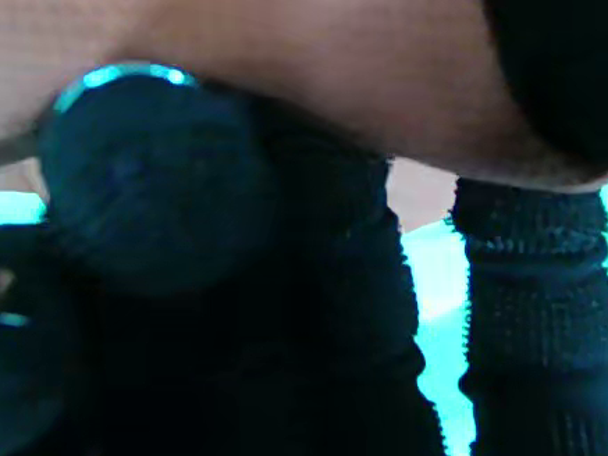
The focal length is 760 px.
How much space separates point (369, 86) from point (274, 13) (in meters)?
0.015

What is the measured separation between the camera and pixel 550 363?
0.381 feet

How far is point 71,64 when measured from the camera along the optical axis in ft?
0.282

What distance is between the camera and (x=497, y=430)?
4.47 inches

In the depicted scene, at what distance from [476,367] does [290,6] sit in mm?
66

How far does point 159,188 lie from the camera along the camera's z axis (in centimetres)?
8.0

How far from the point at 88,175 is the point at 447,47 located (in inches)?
1.72

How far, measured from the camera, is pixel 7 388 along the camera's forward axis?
74mm

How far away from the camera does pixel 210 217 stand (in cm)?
8.2

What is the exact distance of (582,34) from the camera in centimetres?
7.6

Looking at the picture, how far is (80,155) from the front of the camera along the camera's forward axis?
80 millimetres

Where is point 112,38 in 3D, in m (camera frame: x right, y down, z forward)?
(-0.021, -0.021, 0.085)

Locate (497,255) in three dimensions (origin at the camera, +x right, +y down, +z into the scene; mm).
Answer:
(31, 4, 122)

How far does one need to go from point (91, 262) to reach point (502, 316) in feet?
0.223

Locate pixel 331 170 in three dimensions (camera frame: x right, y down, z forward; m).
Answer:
(0.004, -0.008, 0.102)

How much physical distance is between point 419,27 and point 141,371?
5.1 cm

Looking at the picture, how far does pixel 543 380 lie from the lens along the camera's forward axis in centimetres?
11.5
